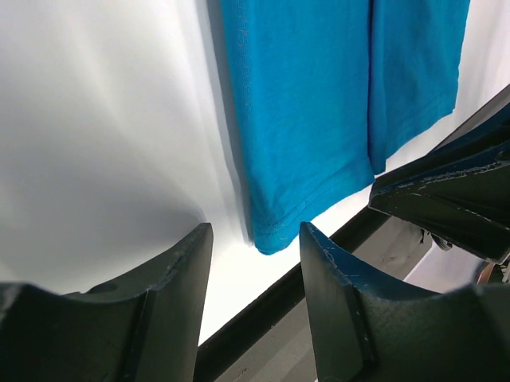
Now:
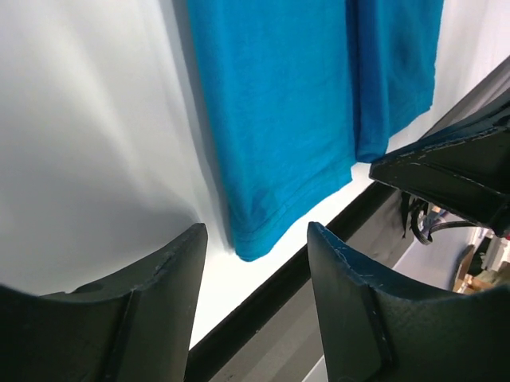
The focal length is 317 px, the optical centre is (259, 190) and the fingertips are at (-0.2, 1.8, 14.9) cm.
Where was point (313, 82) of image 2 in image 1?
[336, 81]
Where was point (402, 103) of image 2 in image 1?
[423, 104]
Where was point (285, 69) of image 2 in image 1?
[310, 67]
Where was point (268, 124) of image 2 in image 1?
[292, 120]
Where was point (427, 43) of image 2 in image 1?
[451, 45]
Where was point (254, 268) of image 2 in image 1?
[272, 262]
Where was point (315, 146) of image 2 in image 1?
[336, 145]
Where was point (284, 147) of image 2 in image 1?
[306, 144]
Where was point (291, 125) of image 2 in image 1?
[313, 122]
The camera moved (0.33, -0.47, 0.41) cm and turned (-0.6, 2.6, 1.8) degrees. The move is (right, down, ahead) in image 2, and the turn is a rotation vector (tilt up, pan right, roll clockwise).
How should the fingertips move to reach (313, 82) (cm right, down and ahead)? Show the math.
Match in image 1: (336, 81)
Lens distortion: small
Corrected for the turn = (336, 81) rotated by (0.6, -2.6, -1.8) degrees = (318, 76)
Shift in y = 76 - 82 = -6 px, too small to triangulate
Estimated depth ≈ 16.5 cm
Right of the camera = (x - centre x) × depth / focal length = (313 - 259) × 16.5 / 317 = 2.8 cm
Down from the camera = (y - centre y) × depth / focal length = (82 - 190) × 16.5 / 317 = -5.6 cm
Offset = (right, down, depth) - fingertips = (2.8, -5.6, 16.5) - (-0.2, 1.8, 14.9) = (3.0, -7.4, 1.6) cm
If I closed now, would that point be between the fingertips? no
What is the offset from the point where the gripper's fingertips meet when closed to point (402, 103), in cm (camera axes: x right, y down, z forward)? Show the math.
Match in image 1: (423, 104)
Lens distortion: small
Corrected for the turn = (423, 104) rotated by (0.6, -2.6, -1.8) degrees = (403, 98)
Shift in y = 98 - 103 = -5 px, too small to triangulate
Estimated depth ≈ 24.2 cm
Right of the camera = (x - centre x) × depth / focal length = (402 - 259) × 24.2 / 317 = 10.9 cm
Down from the camera = (y - centre y) × depth / focal length = (103 - 190) × 24.2 / 317 = -6.6 cm
Offset = (right, down, depth) - fingertips = (10.9, -6.6, 24.2) - (-0.2, 1.8, 14.9) = (11.1, -8.4, 9.3) cm
If I closed now, would that point be between the fingertips? no
